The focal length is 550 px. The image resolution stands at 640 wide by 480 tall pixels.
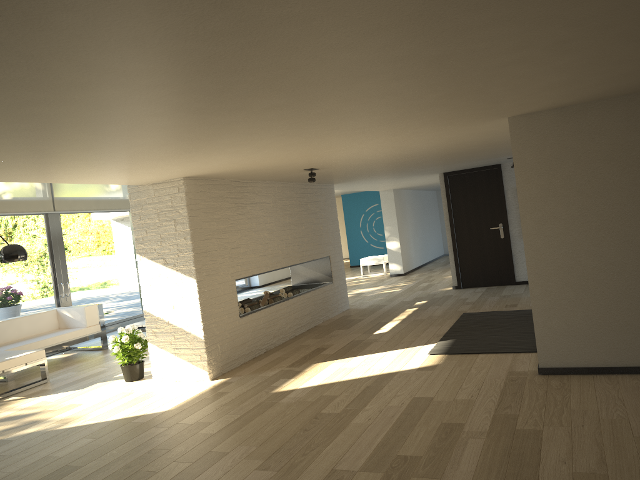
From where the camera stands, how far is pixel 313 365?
536 cm

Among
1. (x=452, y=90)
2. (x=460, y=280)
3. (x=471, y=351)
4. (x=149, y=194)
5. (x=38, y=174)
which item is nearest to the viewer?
(x=452, y=90)

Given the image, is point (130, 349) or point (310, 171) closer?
point (130, 349)

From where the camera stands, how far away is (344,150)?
482 centimetres

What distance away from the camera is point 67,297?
875 cm

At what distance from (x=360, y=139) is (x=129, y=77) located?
250 centimetres

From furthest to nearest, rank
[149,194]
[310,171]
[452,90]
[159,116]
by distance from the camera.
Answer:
[310,171], [149,194], [452,90], [159,116]

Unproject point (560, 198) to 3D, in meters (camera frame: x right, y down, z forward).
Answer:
(1.76, -0.25, 4.04)

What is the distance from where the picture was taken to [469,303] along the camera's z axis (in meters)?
7.71

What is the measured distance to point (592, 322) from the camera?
13.1ft

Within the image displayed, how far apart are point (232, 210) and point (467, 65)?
12.6 ft

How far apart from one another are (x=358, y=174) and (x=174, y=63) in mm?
5507

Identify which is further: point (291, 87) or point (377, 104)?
point (377, 104)

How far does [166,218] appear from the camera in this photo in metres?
5.35

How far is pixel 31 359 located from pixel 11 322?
1.44 meters

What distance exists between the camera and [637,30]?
90.5 inches

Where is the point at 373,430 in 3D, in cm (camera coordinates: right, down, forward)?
(34, 125, 350)

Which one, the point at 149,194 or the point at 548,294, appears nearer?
the point at 548,294

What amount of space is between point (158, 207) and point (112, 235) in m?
4.93

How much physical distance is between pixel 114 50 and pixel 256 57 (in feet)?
1.63

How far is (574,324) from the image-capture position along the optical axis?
160 inches

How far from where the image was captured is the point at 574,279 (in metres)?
4.03

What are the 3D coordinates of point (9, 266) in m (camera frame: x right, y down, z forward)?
(-4.46, 0.48, 7.95)
